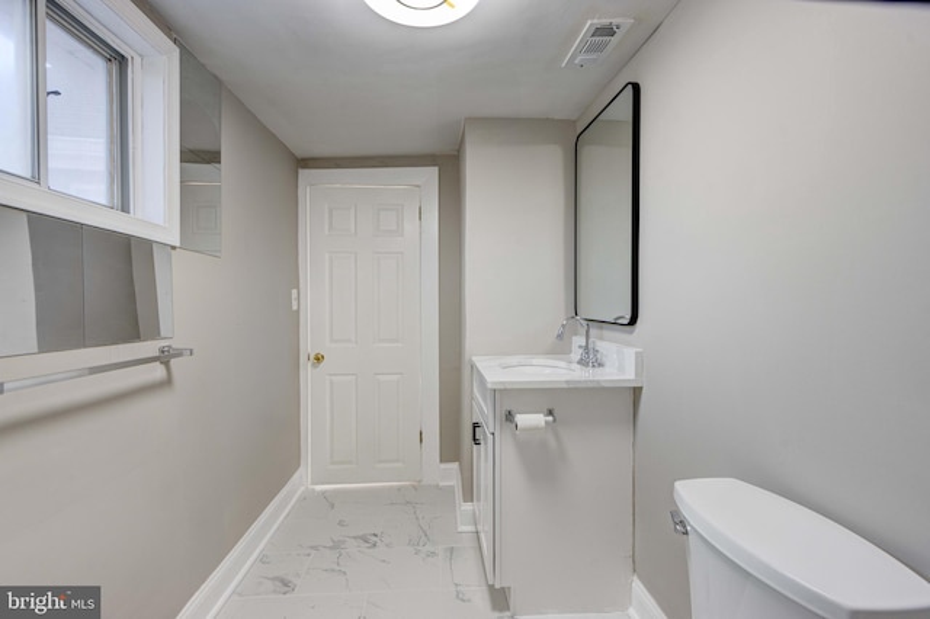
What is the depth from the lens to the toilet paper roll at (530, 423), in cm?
155.7
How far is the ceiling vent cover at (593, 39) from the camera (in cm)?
157.9
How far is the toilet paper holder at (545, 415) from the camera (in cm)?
161.6
